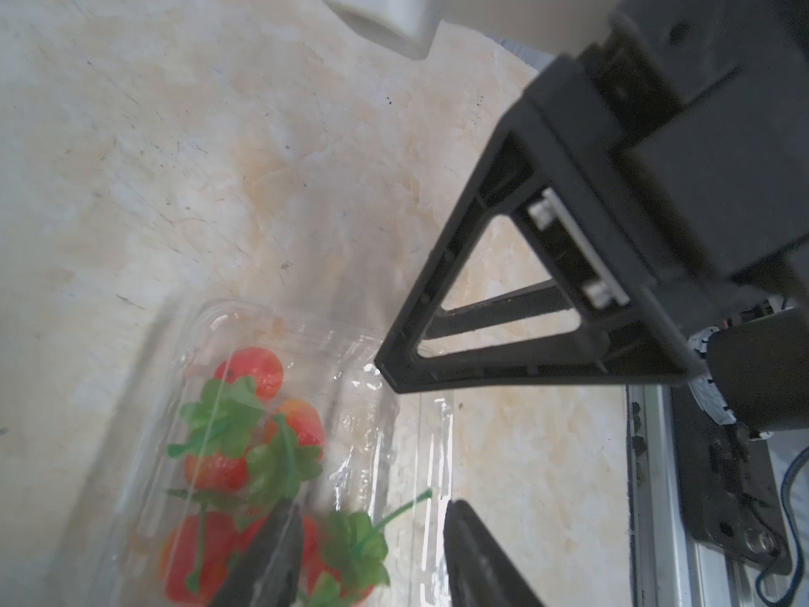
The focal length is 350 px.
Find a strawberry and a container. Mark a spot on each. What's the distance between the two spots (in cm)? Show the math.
Strawberry: pixel (253, 360), depth ≈ 13.9 cm
Container: pixel (387, 433), depth ≈ 15.0 cm
Difference in the image plane ≈ 6.3 cm
Depth difference = 15.0 − 13.9 = 1.1 cm
Straight-line distance = √(difference in the image plane² + depth difference²) = √(6.3² + 1.1²) = 6.4 cm
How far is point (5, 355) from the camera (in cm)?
11.4
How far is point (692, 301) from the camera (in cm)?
6.4
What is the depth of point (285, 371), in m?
0.143
